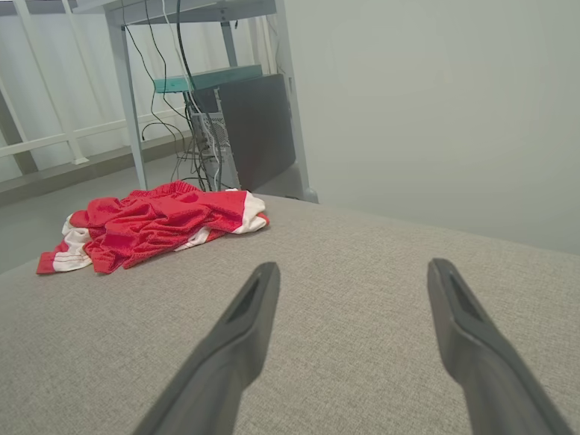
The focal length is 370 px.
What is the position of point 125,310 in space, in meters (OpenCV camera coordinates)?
(-0.140, 0.080, 0.336)

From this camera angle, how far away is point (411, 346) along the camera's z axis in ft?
0.76

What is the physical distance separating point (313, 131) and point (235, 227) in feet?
1.66

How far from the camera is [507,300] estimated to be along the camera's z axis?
25.8 centimetres

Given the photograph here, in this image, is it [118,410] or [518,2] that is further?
[518,2]

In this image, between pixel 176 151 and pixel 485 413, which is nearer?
pixel 485 413

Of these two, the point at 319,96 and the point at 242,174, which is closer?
the point at 319,96

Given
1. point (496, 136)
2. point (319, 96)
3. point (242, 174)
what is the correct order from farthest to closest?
point (242, 174) > point (319, 96) > point (496, 136)

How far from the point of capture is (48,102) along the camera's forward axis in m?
1.97

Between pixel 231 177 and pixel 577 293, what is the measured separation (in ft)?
4.96

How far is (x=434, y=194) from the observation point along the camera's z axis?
27.87 inches

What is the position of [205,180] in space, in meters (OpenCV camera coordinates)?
(-0.394, -0.175, 1.855)

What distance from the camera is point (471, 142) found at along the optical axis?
2.037 ft

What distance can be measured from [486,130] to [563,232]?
0.22 metres

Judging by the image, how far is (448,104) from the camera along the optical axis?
625 mm

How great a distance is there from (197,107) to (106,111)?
0.99m

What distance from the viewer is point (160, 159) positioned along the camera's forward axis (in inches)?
92.66

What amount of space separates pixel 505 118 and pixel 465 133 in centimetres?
7.2

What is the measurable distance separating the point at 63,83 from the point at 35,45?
19.2cm

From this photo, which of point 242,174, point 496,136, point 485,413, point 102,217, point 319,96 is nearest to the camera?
point 485,413

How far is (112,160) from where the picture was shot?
7.097ft

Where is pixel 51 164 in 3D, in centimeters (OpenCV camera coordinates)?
(-118.6, -26.1, 204.8)

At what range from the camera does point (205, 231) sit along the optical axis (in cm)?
43.8
